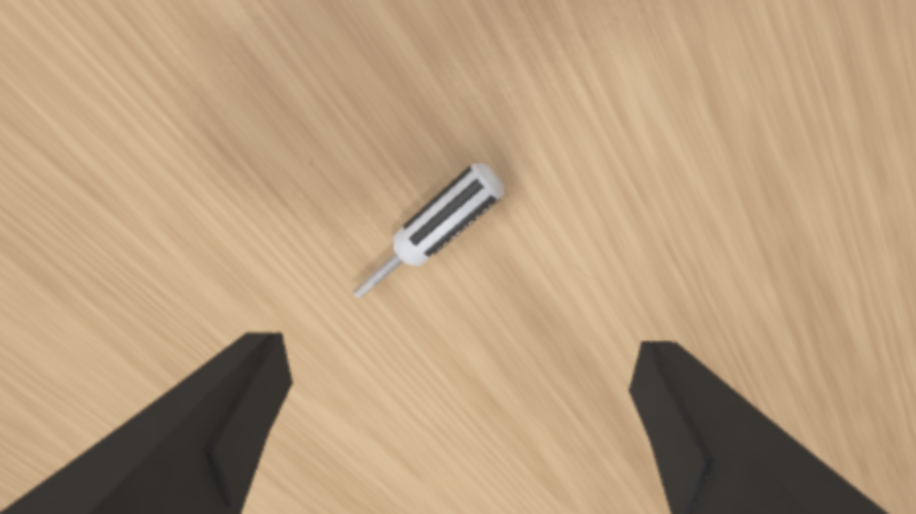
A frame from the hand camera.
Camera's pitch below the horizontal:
65 degrees
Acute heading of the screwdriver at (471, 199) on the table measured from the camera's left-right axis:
43 degrees
